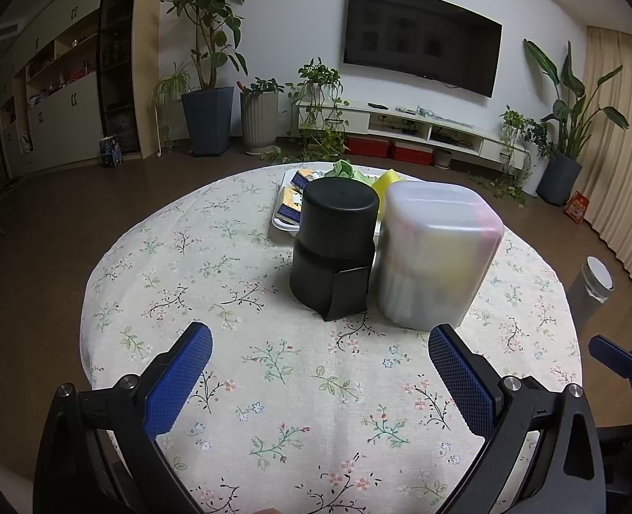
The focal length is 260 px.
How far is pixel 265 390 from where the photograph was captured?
19.4cm

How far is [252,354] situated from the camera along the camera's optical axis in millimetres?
219

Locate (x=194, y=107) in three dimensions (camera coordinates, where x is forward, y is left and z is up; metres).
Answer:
(1.547, 0.885, 1.071)

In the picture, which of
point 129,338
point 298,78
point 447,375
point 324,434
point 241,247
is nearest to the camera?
point 447,375

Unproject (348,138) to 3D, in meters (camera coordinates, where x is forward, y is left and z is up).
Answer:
(1.839, -0.240, 0.890)

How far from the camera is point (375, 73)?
166.9cm

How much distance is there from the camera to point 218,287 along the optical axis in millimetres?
273

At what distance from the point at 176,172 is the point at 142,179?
10.85 inches

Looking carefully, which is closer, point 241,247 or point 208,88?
point 241,247

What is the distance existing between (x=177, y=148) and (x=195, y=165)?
1.737ft

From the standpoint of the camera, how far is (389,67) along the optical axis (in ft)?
5.251

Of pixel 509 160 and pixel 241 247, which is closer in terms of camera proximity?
pixel 241 247

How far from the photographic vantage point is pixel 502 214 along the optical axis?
1457 mm

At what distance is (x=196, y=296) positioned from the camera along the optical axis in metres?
0.261

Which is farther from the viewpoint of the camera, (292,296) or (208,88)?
(208,88)

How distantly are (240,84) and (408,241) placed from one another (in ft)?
6.160

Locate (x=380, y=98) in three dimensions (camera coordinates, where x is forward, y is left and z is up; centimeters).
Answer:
(179.8, -51.2, 125.9)

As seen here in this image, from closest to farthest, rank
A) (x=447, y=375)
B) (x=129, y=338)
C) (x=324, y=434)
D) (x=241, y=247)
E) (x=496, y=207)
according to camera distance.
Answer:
(x=447, y=375), (x=324, y=434), (x=129, y=338), (x=241, y=247), (x=496, y=207)

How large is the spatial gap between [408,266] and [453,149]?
2.066 m

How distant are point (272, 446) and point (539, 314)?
1.173 feet

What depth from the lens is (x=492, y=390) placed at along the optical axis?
2.22 inches

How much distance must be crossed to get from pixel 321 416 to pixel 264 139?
1.898 meters

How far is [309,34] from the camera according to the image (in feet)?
4.864
